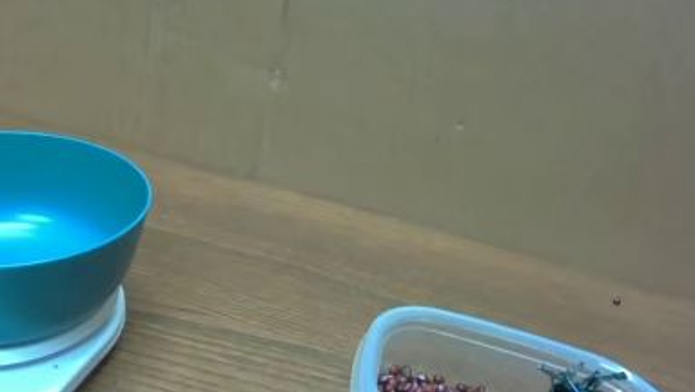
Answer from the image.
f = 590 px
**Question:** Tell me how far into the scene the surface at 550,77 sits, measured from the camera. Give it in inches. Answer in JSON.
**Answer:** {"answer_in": 22.5}

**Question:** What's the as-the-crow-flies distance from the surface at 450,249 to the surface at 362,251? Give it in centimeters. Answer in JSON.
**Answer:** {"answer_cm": 9.7}

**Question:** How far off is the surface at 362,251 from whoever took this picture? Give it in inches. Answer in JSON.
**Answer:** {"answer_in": 22.0}

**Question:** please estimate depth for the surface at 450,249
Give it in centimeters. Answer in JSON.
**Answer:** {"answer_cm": 60.1}

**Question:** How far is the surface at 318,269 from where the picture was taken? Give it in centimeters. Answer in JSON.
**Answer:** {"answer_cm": 50.7}

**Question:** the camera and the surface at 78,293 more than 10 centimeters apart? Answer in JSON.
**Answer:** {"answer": true}

